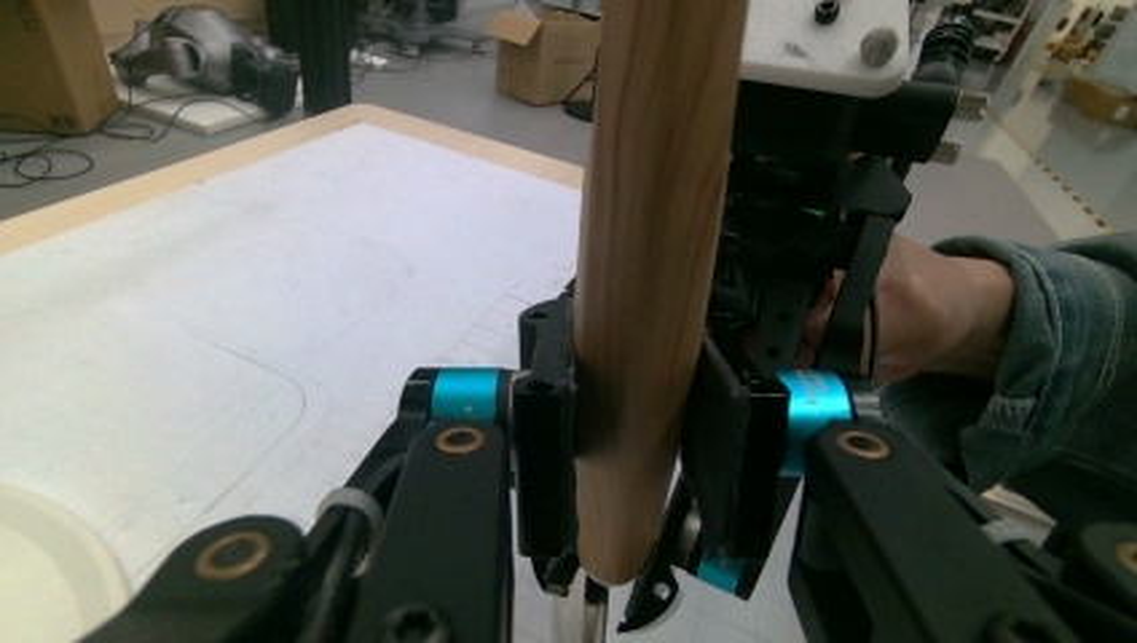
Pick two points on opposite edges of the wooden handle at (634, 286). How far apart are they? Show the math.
Real size: about 1.9 cm
Edge pixels: (577, 280), (708, 295)
Size in the image = sqrt((708 - 577)^2 + (295 - 280)^2) = 132 px
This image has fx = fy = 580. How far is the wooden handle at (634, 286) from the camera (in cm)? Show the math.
Distance = focal length * real size / size in the image = 580 * 1.9 / 132 = 8.3 cm
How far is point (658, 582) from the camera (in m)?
0.111
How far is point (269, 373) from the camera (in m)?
0.299
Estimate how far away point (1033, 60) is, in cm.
433.9
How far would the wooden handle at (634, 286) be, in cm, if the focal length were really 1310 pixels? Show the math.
Distance = focal length * real size / size in the image = 1310 * 1.9 / 132 = 18.9 cm
